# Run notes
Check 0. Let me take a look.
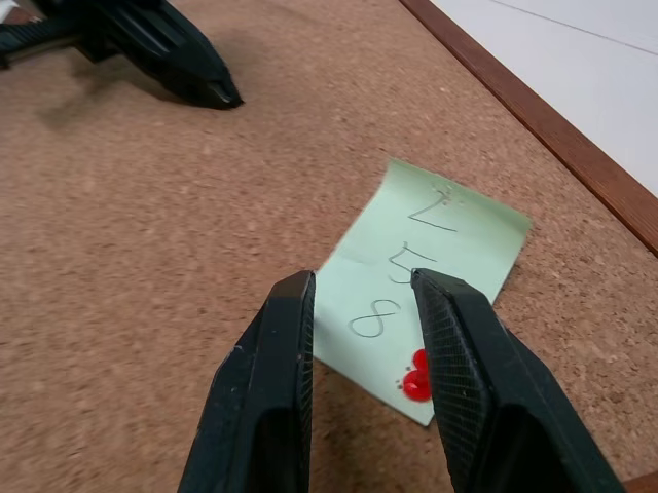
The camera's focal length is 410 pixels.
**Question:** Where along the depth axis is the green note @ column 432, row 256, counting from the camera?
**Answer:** 13.3 centimeters

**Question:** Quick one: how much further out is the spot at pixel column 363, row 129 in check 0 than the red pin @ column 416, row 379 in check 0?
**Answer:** 7.5 centimeters

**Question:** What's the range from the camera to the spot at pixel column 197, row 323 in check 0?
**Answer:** 12.0 centimeters

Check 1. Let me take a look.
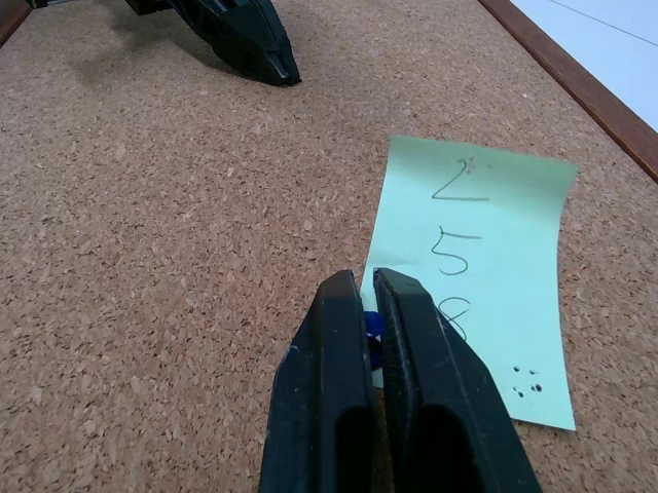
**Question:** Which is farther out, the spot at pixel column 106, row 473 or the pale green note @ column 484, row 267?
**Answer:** The pale green note @ column 484, row 267

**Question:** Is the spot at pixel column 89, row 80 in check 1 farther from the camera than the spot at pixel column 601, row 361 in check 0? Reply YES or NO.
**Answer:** YES

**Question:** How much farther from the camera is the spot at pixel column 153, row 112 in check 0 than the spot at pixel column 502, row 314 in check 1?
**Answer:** 9.2 centimeters

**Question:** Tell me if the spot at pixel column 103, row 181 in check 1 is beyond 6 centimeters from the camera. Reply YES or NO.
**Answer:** YES

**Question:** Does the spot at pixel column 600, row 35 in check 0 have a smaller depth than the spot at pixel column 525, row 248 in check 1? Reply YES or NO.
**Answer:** NO

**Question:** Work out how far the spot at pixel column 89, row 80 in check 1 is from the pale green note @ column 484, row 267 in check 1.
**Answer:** 17.3 centimeters

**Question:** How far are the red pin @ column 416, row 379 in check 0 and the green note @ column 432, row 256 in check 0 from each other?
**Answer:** 4.3 centimeters

